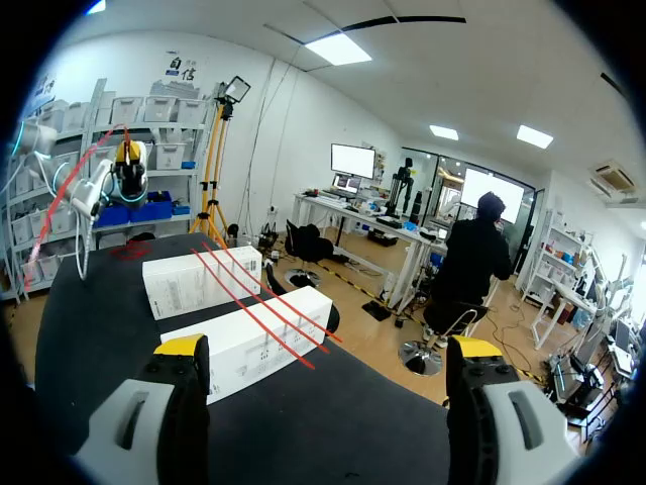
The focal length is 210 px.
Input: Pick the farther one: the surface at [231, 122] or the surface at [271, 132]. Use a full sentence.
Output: Of the surface at [231, 122] and the surface at [271, 132], the more remote from the camera is the surface at [271, 132].
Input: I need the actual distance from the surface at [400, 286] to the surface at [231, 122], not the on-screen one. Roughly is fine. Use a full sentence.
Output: The Euclidean distance from the surface at [400, 286] to the surface at [231, 122] measures 8 ft.
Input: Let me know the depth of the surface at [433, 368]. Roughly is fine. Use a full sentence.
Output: From the lens, the surface at [433, 368] is about 4 ft away.
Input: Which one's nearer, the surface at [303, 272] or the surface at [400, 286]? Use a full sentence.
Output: In this photo, of the surface at [303, 272] and the surface at [400, 286], the one closer to the camera is the surface at [400, 286].
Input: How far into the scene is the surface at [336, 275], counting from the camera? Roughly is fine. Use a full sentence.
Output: The camera sees the surface at [336, 275] at a depth of 8 ft.
